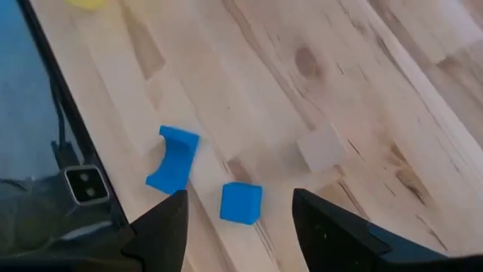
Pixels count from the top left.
<question>Numbering the items starting from the image's right edge, which gets number 1, the blue arch block located at (167, 180) or the small wood block located at (324, 152)? Answer in JSON.</question>
<answer>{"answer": "the small wood block"}</answer>
<question>If the image were flipped top-to-bottom, would the small wood block located at (324, 152) lie to the right or left of the small blue block located at (241, 194)? Answer in JSON.</question>
<answer>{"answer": "right"}</answer>
<question>Would sliding the small blue block located at (241, 194) a little leftward in the image bring it nearer to the blue arch block located at (167, 180)? Answer in JSON.</question>
<answer>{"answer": "yes"}</answer>
<question>Turn the image a quarter turn anticlockwise: which of the small blue block located at (241, 194) or the small wood block located at (324, 152) is then nearer the right-hand edge? Answer in JSON.</question>
<answer>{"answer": "the small blue block"}</answer>
